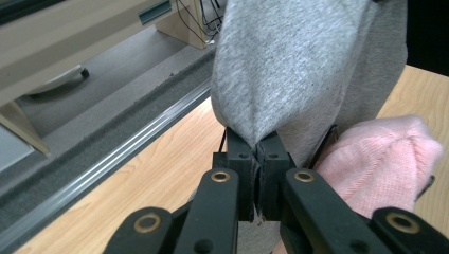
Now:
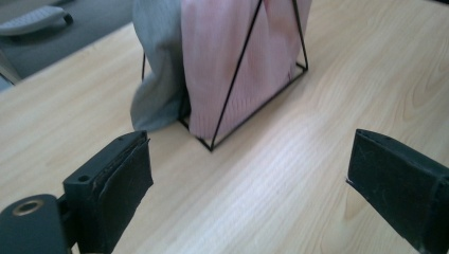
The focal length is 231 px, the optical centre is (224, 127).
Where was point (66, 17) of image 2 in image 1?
[82, 72]
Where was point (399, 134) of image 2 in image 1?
out of view
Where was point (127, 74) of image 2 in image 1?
[180, 198]
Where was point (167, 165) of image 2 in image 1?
out of view
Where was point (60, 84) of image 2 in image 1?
[109, 212]
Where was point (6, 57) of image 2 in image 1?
[26, 116]
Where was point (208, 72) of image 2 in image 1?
out of view
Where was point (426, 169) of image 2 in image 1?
on the gripper
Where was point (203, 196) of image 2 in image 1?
out of view
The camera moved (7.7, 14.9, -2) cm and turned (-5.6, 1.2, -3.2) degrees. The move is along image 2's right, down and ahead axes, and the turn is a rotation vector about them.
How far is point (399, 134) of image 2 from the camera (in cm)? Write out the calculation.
Match in image 1: out of view, so can't triangulate
Estimated depth ≈ 27.1 cm
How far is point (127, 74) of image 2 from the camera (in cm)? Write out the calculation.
Match in image 1: (180, 198)
Lens distortion: small
Corrected for the turn = (180, 198) rotated by (5.6, -1.2, 3.2) degrees = (173, 172)
Disparity in y = 172 - 74 = 98 px
Pixels from centre = 172 - 127 = 45 px
Depth = (focal length × move down - pixels from centre × move ahead) / disparity = (231 × 14.9 - 45 × (-2)) / 98 = (3441.9 - (-90)) / 98 = 3531.9 / 98 = 36.0 cm
